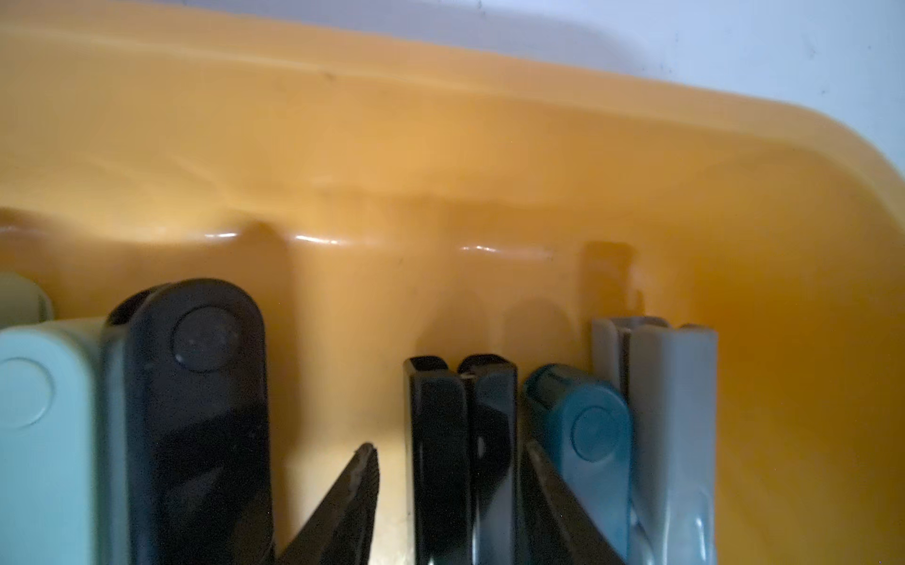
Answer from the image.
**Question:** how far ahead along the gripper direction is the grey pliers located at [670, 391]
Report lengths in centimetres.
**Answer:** 1.3 centimetres

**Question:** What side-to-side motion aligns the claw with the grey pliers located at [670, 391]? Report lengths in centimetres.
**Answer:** right by 6.9 centimetres

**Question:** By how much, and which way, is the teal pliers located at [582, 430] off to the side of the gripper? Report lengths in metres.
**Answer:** right by 0.042 metres

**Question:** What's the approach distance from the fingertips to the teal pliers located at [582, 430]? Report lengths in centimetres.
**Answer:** 0.9 centimetres

